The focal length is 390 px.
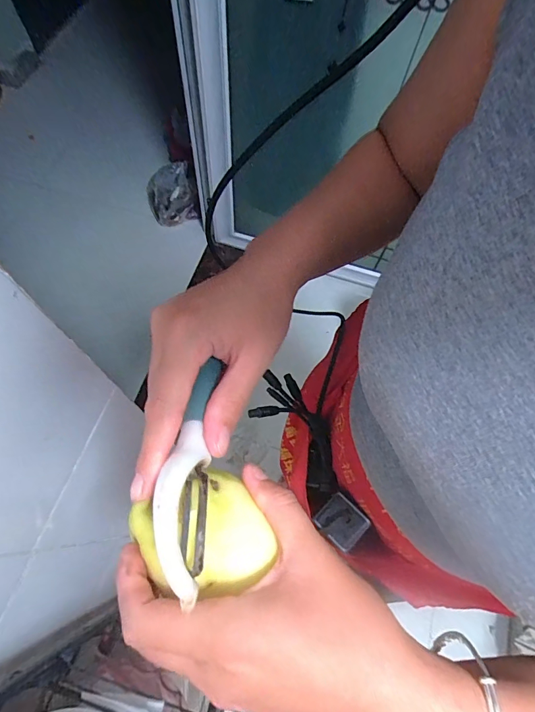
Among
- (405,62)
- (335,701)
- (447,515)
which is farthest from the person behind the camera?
(405,62)

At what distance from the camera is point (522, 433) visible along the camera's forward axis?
165 mm

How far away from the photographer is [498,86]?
16.5cm

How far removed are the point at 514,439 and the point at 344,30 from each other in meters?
1.183

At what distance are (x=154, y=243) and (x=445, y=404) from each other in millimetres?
1663

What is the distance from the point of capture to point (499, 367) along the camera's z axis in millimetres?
170

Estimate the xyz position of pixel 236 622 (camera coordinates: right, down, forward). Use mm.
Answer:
(-14, 116, 169)

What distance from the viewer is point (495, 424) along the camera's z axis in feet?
0.568

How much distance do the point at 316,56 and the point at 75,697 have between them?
4.430 feet

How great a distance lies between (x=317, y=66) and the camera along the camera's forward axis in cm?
106.0

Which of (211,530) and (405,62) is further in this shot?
(405,62)

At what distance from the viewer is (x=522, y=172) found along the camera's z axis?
0.528ft

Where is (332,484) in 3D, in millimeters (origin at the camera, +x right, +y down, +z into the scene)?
(79, 156, 472)

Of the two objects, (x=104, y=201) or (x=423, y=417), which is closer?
(x=423, y=417)

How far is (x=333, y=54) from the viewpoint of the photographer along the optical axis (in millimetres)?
999

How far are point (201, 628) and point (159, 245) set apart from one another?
5.559ft

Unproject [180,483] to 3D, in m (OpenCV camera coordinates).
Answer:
(-0.041, 0.060, 0.182)

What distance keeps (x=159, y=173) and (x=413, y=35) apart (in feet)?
3.497

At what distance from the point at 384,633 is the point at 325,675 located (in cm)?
3.2

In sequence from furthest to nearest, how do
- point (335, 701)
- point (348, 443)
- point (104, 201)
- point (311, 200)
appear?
point (104, 201), point (348, 443), point (311, 200), point (335, 701)

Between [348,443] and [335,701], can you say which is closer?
[335,701]

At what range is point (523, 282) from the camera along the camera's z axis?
0.162 m

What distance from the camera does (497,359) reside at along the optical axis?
171 mm
